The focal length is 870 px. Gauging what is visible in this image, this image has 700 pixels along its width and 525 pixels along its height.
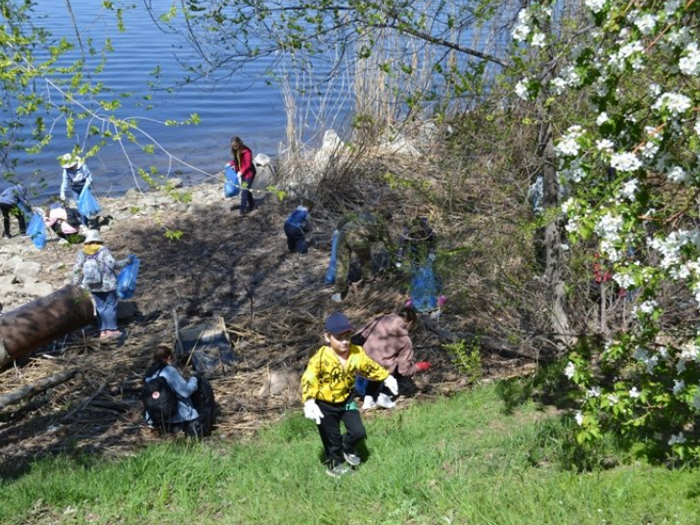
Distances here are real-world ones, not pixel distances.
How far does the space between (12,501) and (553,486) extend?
12.0 ft

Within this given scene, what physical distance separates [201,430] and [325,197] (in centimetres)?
711

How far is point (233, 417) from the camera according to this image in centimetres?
856

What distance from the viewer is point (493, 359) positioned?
30.0ft

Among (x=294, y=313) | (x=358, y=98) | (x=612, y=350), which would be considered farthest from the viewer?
(x=358, y=98)

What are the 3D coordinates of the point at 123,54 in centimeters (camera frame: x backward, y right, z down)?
(-3014, -787, -724)

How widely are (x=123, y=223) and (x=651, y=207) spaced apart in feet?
38.9

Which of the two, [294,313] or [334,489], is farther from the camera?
[294,313]

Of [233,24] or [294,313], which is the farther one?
[294,313]

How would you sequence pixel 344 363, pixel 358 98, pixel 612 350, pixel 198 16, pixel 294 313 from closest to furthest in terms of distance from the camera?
pixel 612 350
pixel 344 363
pixel 198 16
pixel 294 313
pixel 358 98

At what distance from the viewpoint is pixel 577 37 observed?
591cm

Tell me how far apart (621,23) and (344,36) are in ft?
14.0

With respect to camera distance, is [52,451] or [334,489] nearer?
[334,489]

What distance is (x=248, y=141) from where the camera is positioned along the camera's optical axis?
74.4ft

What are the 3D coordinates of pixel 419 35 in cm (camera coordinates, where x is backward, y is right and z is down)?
(-754, 60, -196)

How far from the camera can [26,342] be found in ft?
31.8

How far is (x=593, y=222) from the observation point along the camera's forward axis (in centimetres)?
463

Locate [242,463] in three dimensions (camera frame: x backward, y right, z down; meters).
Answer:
(-6.77, -0.84, 1.56)

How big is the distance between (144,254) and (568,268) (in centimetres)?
818

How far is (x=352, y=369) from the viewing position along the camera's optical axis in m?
6.48

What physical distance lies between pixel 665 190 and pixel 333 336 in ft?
9.04

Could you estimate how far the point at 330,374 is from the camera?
21.0 ft

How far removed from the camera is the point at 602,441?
608 centimetres
